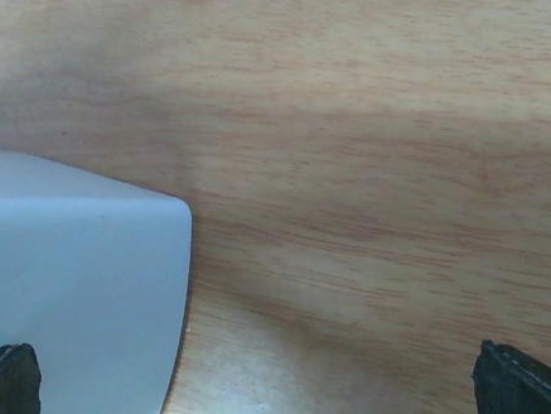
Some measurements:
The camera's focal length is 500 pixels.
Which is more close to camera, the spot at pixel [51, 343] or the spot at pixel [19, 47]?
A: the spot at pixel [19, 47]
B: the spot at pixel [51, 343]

B

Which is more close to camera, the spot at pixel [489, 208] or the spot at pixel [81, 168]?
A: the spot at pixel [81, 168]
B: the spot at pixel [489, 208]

B

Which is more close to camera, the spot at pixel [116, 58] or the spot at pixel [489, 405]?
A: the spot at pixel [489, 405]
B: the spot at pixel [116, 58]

A

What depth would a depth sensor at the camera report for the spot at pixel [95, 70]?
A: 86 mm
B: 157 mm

B

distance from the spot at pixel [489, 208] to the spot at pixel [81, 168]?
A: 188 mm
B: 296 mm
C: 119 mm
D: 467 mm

C

